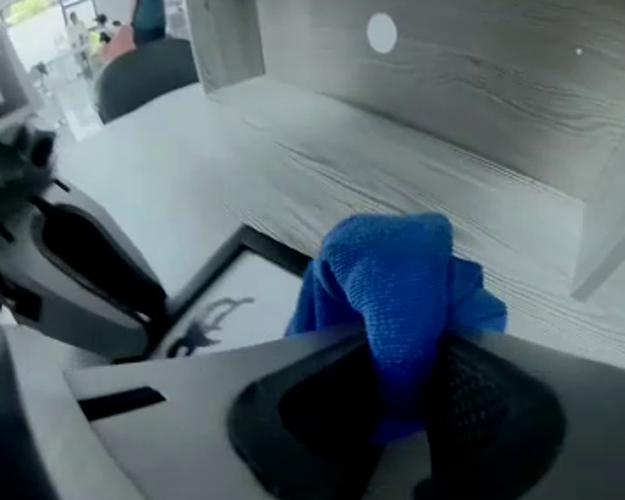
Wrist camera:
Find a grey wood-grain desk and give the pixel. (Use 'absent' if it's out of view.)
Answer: [284, 166]
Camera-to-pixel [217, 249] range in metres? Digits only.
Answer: 0.228
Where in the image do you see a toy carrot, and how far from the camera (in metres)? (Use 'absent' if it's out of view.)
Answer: absent
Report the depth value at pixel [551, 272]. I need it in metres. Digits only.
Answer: 0.152
